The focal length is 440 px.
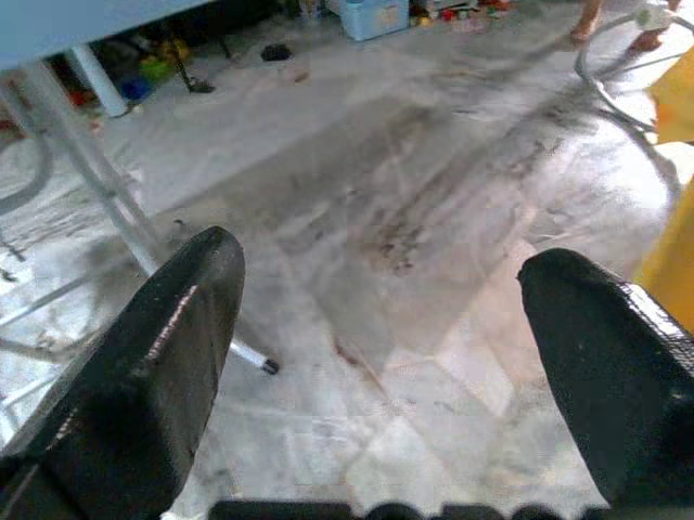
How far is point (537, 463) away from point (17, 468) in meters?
0.828

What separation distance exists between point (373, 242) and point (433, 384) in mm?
397

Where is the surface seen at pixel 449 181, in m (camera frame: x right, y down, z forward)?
(0.286, -0.218, 1.216)

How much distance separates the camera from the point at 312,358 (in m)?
0.908

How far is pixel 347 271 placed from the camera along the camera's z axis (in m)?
1.048

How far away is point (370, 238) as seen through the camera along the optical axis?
1.109 meters

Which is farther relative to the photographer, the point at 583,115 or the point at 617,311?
the point at 583,115

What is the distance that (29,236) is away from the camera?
130.9 cm

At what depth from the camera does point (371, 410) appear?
32.38 inches

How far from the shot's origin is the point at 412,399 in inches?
32.49

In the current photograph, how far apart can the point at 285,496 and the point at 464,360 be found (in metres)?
0.413

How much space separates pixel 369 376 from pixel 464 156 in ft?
2.436

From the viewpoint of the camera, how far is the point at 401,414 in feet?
2.658

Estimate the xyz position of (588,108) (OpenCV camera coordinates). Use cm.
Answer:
(75.7, -47.4, 135.5)

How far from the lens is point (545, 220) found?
1.069m

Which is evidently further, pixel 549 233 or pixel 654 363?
pixel 549 233

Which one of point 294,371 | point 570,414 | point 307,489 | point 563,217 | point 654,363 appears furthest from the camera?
point 563,217

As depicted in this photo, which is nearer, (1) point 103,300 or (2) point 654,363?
(2) point 654,363

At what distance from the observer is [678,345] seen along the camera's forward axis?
63 mm

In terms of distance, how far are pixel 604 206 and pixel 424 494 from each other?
81.2 cm

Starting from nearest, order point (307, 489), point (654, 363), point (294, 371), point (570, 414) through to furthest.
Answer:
point (654, 363), point (570, 414), point (307, 489), point (294, 371)

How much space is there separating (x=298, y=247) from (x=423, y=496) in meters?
0.638

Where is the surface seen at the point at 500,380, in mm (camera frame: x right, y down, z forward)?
(291, 231, 826)
